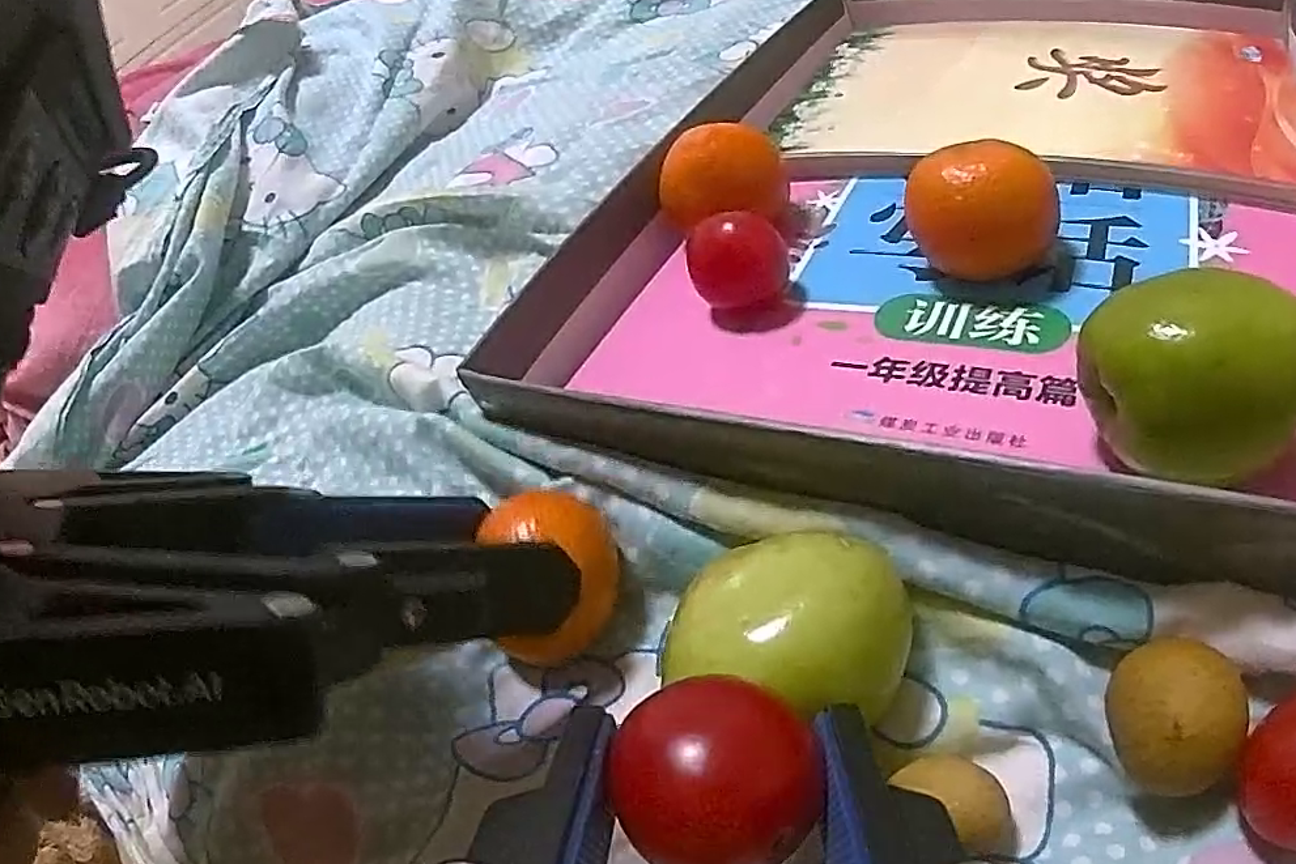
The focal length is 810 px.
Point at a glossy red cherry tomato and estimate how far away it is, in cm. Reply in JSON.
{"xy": [716, 780], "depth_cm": 9.9}
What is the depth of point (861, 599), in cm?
13.6
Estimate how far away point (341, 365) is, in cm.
25.2
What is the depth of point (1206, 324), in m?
0.122
